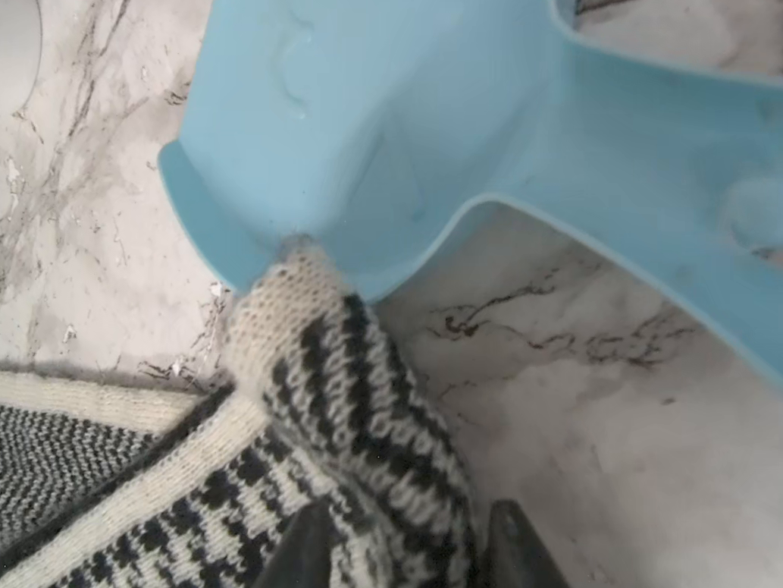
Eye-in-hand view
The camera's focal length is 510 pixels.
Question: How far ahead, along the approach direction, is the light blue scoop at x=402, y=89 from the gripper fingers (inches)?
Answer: 3.1 inches.

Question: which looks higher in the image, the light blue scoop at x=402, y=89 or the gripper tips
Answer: In the image, the light blue scoop at x=402, y=89 appears higher than the gripper tips.

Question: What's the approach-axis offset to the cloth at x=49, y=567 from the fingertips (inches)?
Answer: It's 2.6 inches.

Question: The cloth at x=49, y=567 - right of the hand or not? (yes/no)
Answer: No.

